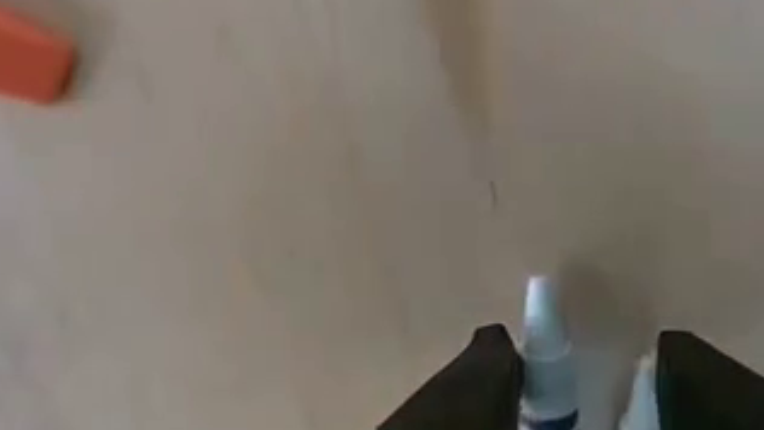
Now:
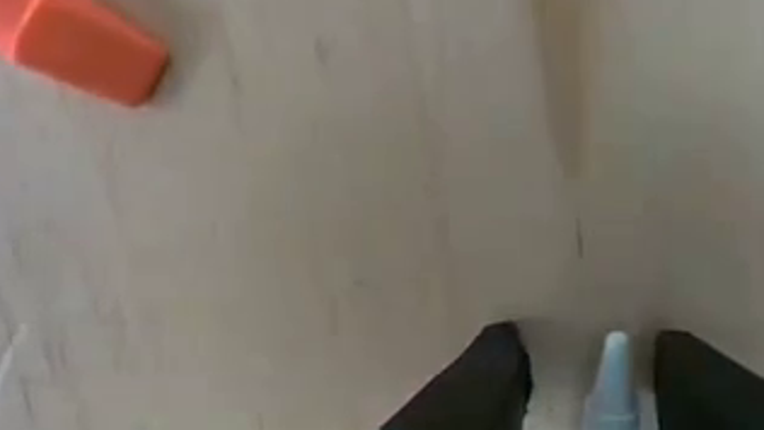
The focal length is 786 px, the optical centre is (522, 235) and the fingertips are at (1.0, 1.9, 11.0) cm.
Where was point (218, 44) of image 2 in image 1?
[121, 36]
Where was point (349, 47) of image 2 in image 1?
[247, 28]
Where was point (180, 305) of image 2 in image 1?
[121, 293]
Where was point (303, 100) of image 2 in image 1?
[210, 82]
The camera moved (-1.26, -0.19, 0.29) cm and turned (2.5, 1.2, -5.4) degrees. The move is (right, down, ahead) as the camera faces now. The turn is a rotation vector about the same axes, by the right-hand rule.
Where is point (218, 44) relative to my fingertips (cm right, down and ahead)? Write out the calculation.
Match in image 1: (121, 36)
Lens distortion: small
Without the rotation = (121, 36) rotated by (-2.5, -1.2, 5.4) degrees = (124, 33)
Disparity in x = 124 - 218 = -94 px
Pixels from centre = 124 - 522 = -398 px
Depth = (focal length * move right - pixels from centre * move ahead) / disparity = (786 * (-1.26) - (-398) * 0.29) / (-94) = (-990.36 - (-115.42)) / (-94) = -874.94 / (-94) = 9.3 cm
Right of the camera = (x - centre x) * depth / focal length = (218 - 522) * 9.3 / 786 = -3.6 cm
Down from the camera = (y - centre y) * depth / focal length = (44 - 235) * 9.3 / 786 = -2.3 cm
Offset = (right, down, depth) - fingertips = (-3.6, -2.3, 9.3) - (1.0, 1.9, 11.0) = (-4.6, -4.2, -1.7) cm
Is that point where the fingertips would close? no
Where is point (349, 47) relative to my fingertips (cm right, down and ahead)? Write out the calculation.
Match in image 1: (247, 28)
Lens distortion: small
Without the rotation = (247, 28) rotated by (-2.5, -1.2, 5.4) degrees = (251, 37)
Disparity in x = 251 - 349 = -98 px
Pixels from centre = 251 - 522 = -271 px
Depth = (focal length * move right - pixels from centre * move ahead) / disparity = (786 * (-1.26) - (-271) * 0.29) / (-98) = (-990.36 - (-78.59)) / (-98) = -911.77 / (-98) = 9.3 cm
Right of the camera = (x - centre x) * depth / focal length = (349 - 522) * 9.3 / 786 = -2.0 cm
Down from the camera = (y - centre y) * depth / focal length = (47 - 235) * 9.3 / 786 = -2.2 cm
Offset = (right, down, depth) - fingertips = (-2.0, -2.2, 9.3) - (1.0, 1.9, 11.0) = (-3.0, -4.1, -1.7) cm
Is that point where the fingertips would close? no
